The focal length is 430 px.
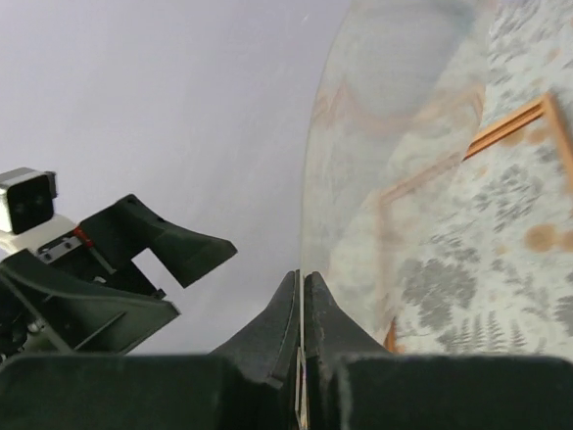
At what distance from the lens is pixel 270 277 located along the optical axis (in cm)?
91.0

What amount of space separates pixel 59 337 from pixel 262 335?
0.26m

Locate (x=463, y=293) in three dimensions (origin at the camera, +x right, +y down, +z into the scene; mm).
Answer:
(246, 109, 571)

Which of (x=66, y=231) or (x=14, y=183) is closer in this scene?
(x=14, y=183)

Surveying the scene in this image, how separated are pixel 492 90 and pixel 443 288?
0.35 metres

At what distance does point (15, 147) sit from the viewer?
2.247 ft

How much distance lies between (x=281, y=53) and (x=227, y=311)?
52.7 centimetres

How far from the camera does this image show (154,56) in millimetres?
707

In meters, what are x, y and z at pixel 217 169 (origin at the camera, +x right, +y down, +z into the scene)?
(-0.127, -0.083, 0.800)

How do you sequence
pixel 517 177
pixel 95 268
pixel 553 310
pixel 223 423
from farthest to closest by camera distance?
pixel 517 177 > pixel 553 310 > pixel 95 268 > pixel 223 423

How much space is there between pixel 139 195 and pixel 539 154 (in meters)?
0.64

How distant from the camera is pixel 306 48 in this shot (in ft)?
2.56

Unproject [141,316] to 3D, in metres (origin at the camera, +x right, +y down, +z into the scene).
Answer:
(-0.096, 0.068, 0.284)

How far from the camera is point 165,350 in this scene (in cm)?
88.2

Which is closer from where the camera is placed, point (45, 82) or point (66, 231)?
point (66, 231)

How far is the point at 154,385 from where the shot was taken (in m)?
0.03

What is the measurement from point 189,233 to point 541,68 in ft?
1.94

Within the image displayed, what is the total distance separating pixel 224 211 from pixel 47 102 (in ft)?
1.11

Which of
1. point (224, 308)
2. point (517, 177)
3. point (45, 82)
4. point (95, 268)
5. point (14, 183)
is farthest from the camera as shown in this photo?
point (224, 308)

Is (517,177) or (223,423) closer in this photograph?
(223,423)

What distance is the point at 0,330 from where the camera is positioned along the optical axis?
0.35 metres

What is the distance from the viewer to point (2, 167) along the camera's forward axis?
68.9 cm

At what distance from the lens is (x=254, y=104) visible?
783 millimetres
